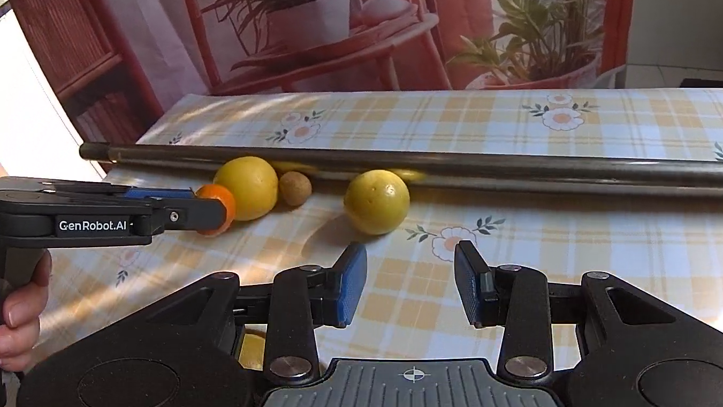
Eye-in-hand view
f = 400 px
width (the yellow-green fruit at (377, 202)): 4.8 centimeters
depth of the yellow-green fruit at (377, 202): 27.4 centimeters
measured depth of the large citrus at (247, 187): 30.5 centimeters
